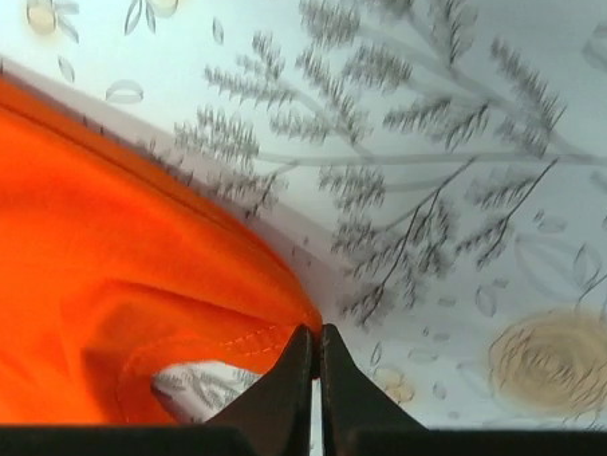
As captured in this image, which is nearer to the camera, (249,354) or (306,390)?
(306,390)

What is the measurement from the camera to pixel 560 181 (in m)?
0.134

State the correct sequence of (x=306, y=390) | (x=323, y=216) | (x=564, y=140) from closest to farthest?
1. (x=306, y=390)
2. (x=564, y=140)
3. (x=323, y=216)

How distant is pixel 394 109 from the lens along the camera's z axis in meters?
0.137

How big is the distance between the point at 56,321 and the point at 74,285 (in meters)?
0.022

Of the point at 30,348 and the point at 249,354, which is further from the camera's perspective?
the point at 30,348

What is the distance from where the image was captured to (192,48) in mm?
144

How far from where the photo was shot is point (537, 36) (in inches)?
4.86

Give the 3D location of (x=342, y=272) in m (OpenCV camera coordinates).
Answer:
(0.012, 0.014, 0.159)

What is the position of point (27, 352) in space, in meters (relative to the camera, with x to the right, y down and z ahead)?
(-0.108, 0.048, 0.204)

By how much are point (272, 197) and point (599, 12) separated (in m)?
0.093

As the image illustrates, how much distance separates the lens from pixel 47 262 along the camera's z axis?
177mm

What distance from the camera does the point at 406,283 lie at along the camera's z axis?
6.13 inches

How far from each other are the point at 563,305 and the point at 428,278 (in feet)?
0.128

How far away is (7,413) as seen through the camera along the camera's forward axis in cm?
22.4

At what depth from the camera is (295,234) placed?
0.158 meters

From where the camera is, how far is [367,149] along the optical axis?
0.143 meters

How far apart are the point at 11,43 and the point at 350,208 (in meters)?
0.107

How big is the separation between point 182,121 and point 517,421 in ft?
0.461

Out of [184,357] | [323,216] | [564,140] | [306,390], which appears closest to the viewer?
[306,390]

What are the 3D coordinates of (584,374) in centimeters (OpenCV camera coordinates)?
(8.6, 4.4, 15.3)

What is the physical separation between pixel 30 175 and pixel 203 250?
6.0cm
